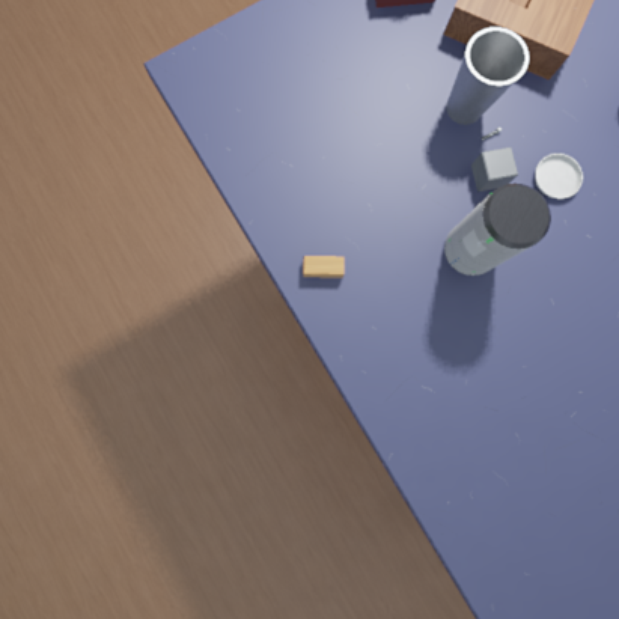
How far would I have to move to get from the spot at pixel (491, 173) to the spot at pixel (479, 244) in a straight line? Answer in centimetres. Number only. 12.2
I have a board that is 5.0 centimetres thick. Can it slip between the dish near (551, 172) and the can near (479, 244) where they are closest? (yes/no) Yes.
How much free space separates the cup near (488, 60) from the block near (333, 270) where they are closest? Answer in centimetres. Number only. 22.8
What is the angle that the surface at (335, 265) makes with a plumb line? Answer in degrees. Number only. 89
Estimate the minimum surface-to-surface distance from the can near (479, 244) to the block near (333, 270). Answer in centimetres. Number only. 12.4
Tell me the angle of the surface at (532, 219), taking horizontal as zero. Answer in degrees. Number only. 0
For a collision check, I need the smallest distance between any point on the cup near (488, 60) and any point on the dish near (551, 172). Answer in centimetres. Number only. 9.2
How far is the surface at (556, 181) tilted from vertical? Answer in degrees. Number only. 90
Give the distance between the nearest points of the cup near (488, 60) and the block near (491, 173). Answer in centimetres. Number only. 5.0
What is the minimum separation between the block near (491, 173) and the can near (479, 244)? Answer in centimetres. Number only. 4.1
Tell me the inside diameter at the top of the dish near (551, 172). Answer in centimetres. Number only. 5.5
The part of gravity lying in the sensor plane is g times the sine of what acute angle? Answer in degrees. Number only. 9
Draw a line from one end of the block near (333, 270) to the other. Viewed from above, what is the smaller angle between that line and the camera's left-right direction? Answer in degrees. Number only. 1
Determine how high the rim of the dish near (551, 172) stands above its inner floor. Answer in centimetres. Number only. 0.7
